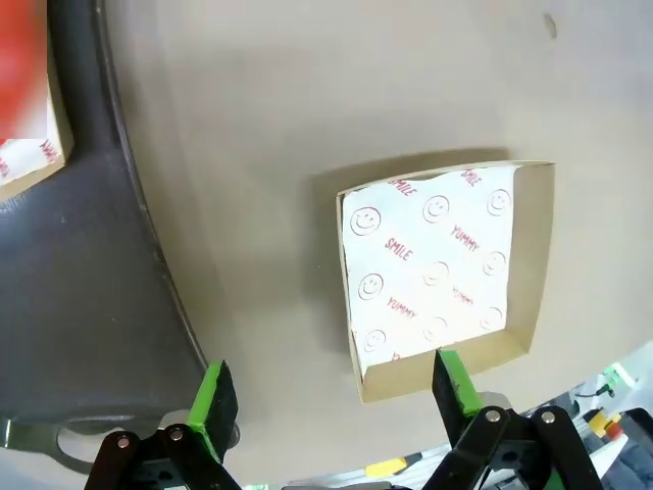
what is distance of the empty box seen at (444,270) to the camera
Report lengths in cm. ~23.0 centimeters
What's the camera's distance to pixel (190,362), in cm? ~22.6 centimeters
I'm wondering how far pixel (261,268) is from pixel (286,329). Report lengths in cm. ~4.5 centimeters
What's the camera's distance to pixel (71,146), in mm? ~151 millimeters
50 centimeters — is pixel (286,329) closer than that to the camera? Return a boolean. True
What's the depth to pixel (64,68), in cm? ~14.2 centimeters
